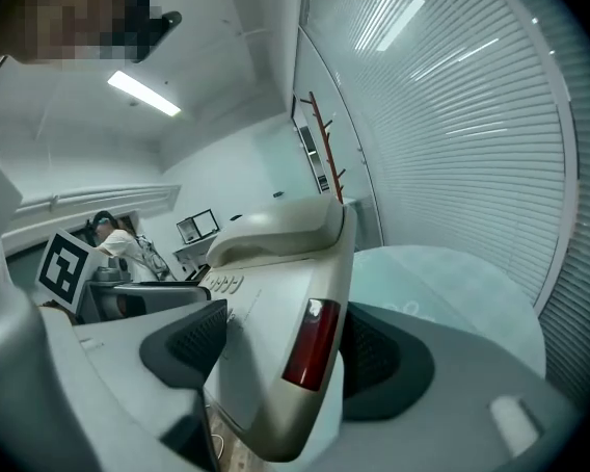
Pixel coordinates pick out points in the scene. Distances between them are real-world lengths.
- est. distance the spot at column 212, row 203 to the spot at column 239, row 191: 0.70 metres
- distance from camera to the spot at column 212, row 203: 3.16 metres
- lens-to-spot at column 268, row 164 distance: 2.96 metres
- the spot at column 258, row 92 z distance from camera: 2.48 metres
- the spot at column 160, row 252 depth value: 2.58 metres
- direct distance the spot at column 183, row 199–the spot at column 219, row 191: 0.99 metres
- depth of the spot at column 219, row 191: 3.09 metres
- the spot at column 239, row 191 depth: 3.10 metres
